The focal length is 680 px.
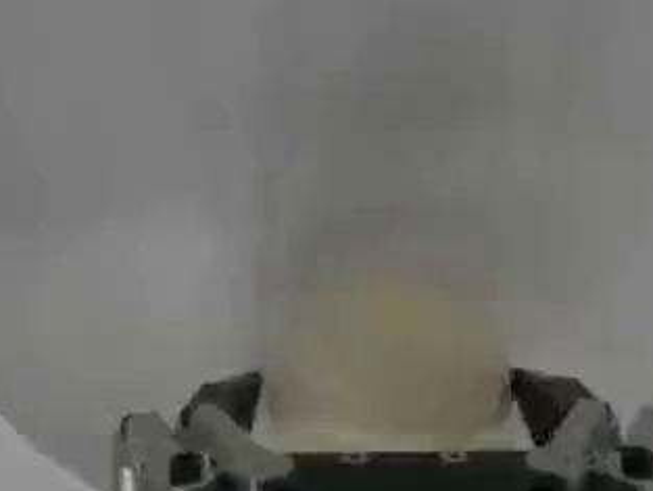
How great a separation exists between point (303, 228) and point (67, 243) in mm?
71

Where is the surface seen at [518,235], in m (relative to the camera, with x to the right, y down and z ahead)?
(0.065, -0.004, 0.227)

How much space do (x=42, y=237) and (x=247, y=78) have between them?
7.7cm

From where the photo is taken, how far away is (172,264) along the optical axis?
0.705 feet

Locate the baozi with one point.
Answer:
[382, 356]

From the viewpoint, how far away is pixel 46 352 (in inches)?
8.25

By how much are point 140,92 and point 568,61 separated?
135 mm

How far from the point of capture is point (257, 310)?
221 millimetres

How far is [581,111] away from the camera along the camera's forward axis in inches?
8.68

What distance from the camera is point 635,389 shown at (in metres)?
0.243

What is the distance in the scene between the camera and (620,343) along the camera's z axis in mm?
239

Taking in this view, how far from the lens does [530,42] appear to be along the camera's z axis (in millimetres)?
215

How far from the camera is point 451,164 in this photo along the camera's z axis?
22.0cm

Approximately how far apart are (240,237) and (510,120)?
95mm

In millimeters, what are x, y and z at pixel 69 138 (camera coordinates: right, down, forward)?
(-75, -31, 202)
